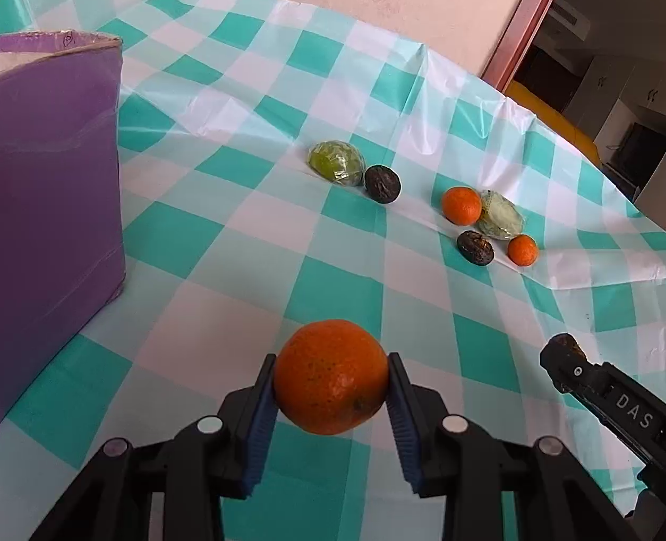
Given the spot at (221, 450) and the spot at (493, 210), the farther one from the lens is the spot at (493, 210).
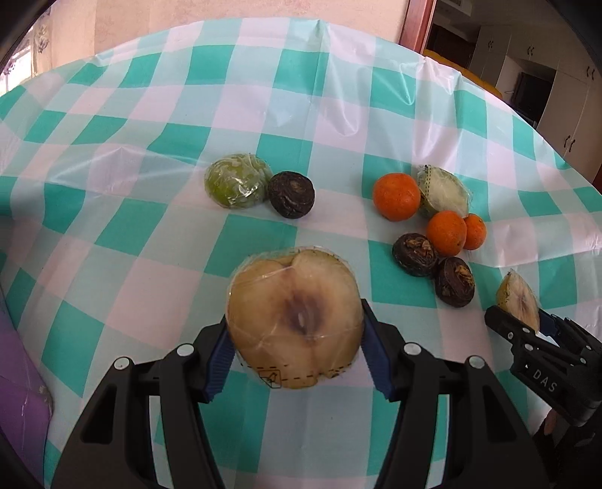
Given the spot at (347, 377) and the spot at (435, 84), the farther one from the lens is the spot at (435, 84).
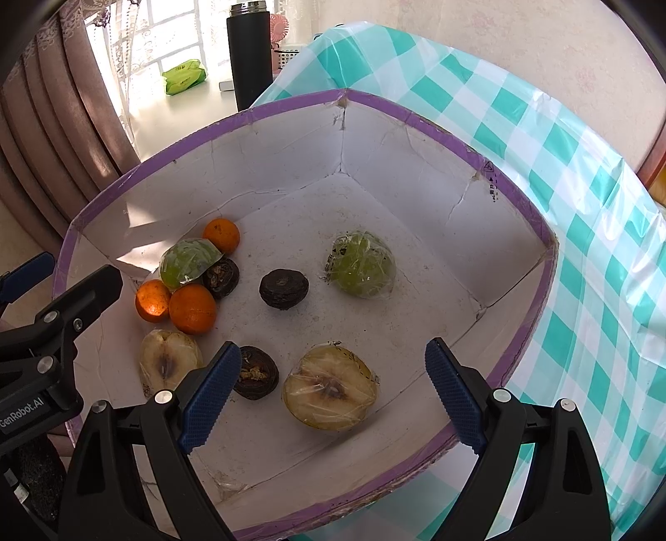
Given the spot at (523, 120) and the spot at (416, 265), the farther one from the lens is the spot at (523, 120).
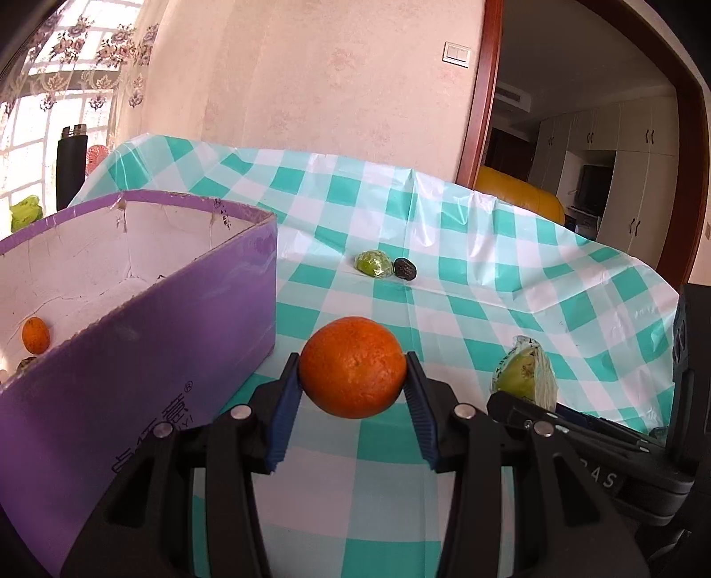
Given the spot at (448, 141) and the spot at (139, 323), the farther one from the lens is the spot at (448, 141).
